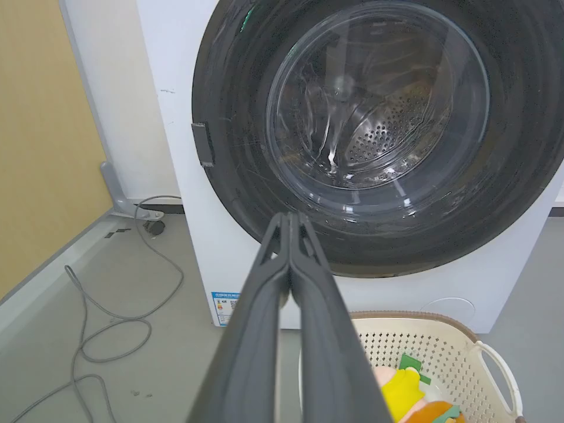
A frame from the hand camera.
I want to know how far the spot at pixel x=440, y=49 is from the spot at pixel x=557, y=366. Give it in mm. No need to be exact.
667 millimeters.
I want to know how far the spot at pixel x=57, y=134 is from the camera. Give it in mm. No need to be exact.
832 millimeters.
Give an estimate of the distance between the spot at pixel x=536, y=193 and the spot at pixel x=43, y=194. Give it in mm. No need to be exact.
1105 millimeters.
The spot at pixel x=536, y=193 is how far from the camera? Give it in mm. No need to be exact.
363 millimeters.
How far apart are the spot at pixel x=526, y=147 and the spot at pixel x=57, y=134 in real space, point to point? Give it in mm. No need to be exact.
1092 millimeters.
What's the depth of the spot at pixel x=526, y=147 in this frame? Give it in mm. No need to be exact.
344 millimeters.
